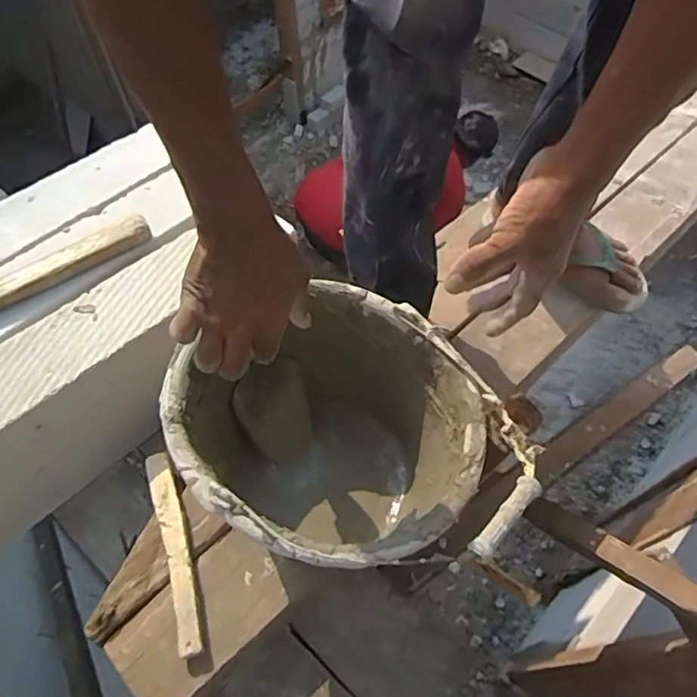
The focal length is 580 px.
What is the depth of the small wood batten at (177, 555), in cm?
64.6
